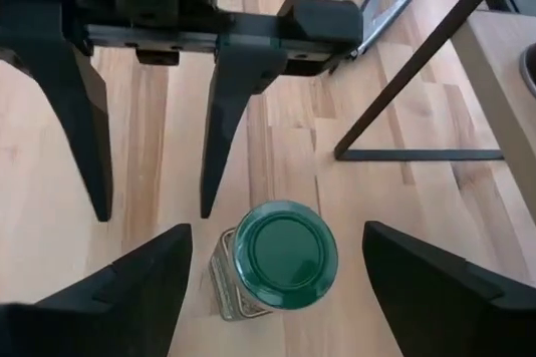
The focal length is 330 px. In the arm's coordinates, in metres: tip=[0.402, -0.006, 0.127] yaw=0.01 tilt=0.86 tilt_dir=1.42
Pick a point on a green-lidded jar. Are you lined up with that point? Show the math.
Green-lidded jar: at (275, 259)
Going straight down, the gripper lands at: (264, 256)
Offset right in the picture ≈ 0.005 m
Offset up in the picture ≈ -0.001 m
Picture right, in the arm's axes = (cos(yaw), sin(yaw)) = (cos(0.01), sin(0.01)) = (1.000, 0.010)
Picture up, in the arm's axes = (-sin(yaw), cos(yaw)) = (-0.010, 1.000)
Move = offset right × picture right + offset up × picture up = 0.005 × (1.000, 0.010) + (-0.001) × (-0.010, 1.000) = (0.005, -0.001) m
Goal = tip + move = (0.402, -0.006) + (0.005, -0.001) = (0.407, -0.007) m
Length of the move = √(0.005² + (-0.001)²) = 0.005 m
Lined up (within 0.02 m)? 0.005 < 0.02, so yes
